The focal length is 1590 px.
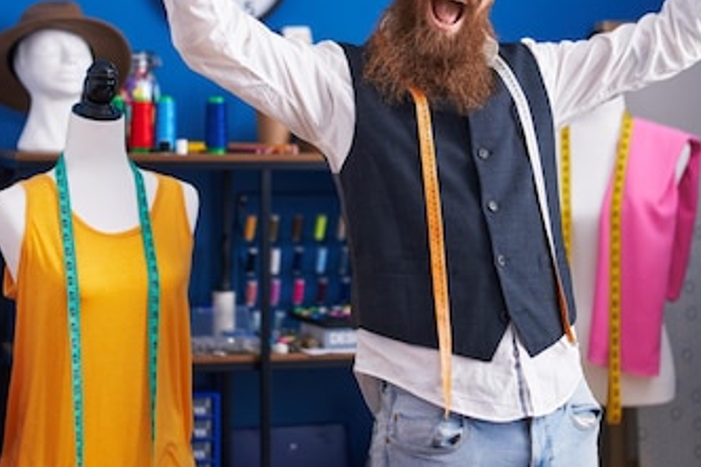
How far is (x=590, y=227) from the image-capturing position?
4302mm

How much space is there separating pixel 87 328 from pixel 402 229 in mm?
1048

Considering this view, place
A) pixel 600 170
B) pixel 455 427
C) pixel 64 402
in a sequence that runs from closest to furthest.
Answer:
1. pixel 455 427
2. pixel 64 402
3. pixel 600 170

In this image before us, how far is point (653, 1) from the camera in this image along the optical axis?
4.91 meters

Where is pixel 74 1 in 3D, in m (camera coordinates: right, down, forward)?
(-0.76, -0.64, 4.39)

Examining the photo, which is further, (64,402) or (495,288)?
(64,402)

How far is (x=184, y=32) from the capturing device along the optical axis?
2.67 meters

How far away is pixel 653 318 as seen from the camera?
4269 millimetres

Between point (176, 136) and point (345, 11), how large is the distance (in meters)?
0.66

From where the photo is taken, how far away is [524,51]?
10.0 ft

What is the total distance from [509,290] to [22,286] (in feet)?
4.16

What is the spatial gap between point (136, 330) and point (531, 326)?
117 cm

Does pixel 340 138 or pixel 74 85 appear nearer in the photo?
pixel 340 138

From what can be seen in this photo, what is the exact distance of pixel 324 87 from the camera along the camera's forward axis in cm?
291

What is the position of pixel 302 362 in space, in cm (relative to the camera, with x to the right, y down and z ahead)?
(-12, 34, 418)

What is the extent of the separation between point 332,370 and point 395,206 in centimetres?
185

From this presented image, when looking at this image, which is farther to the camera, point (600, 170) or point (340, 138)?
point (600, 170)

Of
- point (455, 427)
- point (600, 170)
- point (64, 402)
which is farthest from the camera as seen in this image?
point (600, 170)

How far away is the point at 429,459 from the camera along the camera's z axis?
2769 mm

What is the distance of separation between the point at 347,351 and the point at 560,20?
1.31 metres

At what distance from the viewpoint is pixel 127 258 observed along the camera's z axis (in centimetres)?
366

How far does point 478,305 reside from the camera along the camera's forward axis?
2804mm

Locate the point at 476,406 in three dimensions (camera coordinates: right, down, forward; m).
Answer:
(0.22, 0.30, 2.76)
